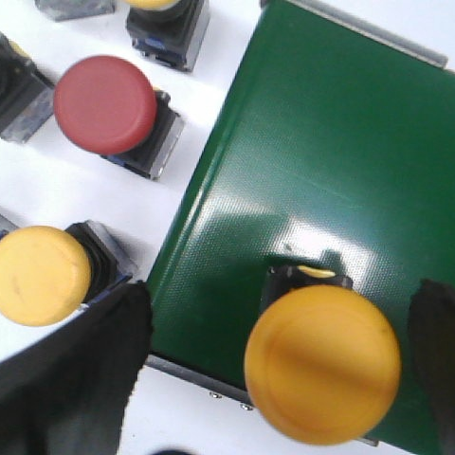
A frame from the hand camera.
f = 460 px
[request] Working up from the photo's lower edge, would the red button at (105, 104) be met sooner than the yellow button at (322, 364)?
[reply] no
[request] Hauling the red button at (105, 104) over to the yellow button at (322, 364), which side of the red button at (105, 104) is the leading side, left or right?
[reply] right
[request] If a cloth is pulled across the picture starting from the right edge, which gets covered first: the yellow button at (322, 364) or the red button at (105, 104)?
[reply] the yellow button
